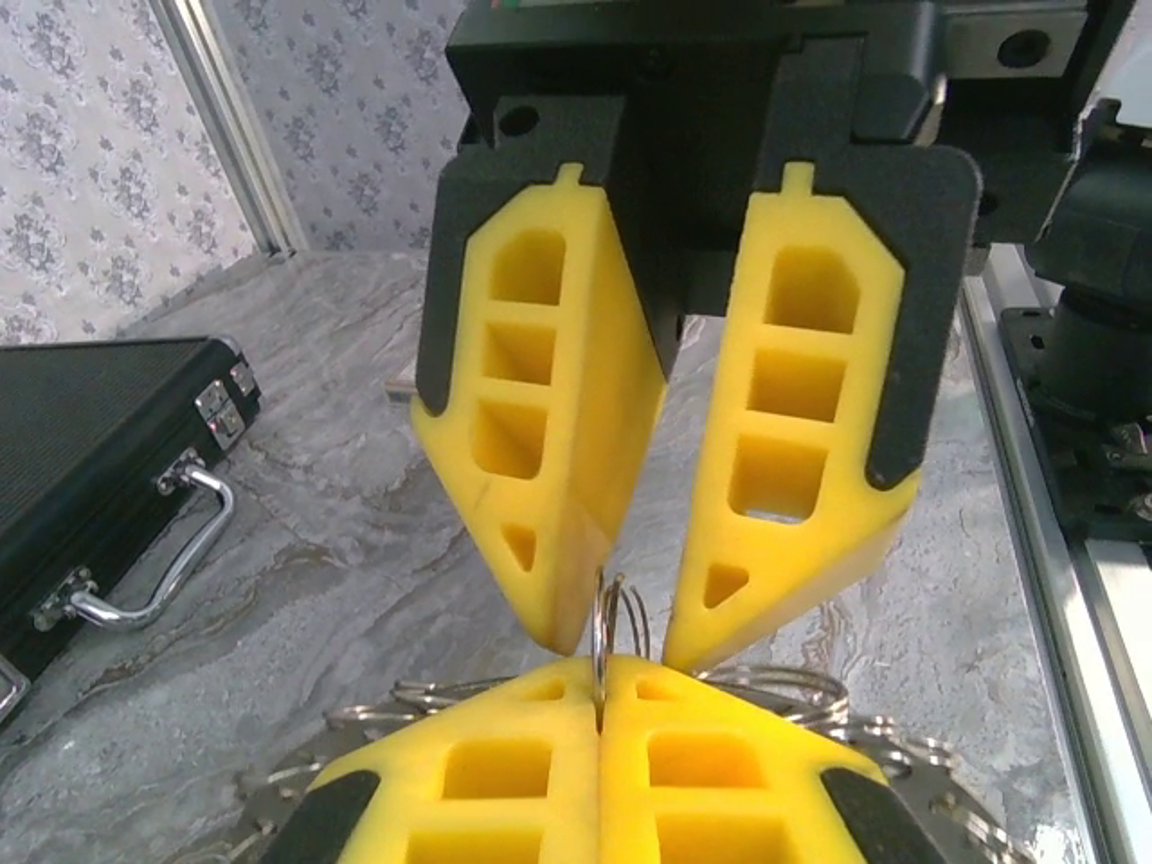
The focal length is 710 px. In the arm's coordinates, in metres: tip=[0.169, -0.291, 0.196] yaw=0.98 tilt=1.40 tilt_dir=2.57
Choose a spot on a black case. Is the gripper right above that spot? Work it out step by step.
Black case: pixel (98, 414)
Spot straight below the gripper: below the image
Gap right in the image ≈ -0.305 m
Gap up in the image ≈ 0.281 m
Image right, in the arm's axes = (cos(yaw), sin(yaw)) = (cos(0.98), sin(0.98)) = (0.557, 0.830)
Image up, in the arm's axes = (-sin(yaw), cos(yaw)) = (-0.830, 0.557)
Move = gap right · image right + gap up · image up = -0.305 · (0.557, 0.830) + 0.281 · (-0.830, 0.557) = (-0.403, -0.097) m
New position = tip + move = (0.169, -0.291) + (-0.403, -0.097) = (-0.234, -0.388) m
Length of the move = √((-0.403)² + (-0.097)²) = 0.415 m
Lined up (within 0.02 m)? 0.415 ≥ 0.02, so no
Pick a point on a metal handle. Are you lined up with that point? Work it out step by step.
Metal handle: pixel (85, 603)
Spot straight below the gripper: below the image
Gap right in the image ≈ -0.272 m
Gap up in the image ≈ 0.174 m
Image right, in the arm's axes = (cos(yaw), sin(yaw)) = (cos(0.98), sin(0.98)) = (0.557, 0.830)
Image up, in the arm's axes = (-sin(yaw), cos(yaw)) = (-0.830, 0.557)
Move = gap right · image right + gap up · image up = -0.272 · (0.557, 0.830) + 0.174 · (-0.830, 0.557) = (-0.296, -0.129) m
New position = tip + move = (0.169, -0.291) + (-0.296, -0.129) = (-0.127, -0.420) m
Length of the move = √((-0.296)² + (-0.129)²) = 0.323 m
Lined up (within 0.02 m)? 0.323 ≥ 0.02, so no
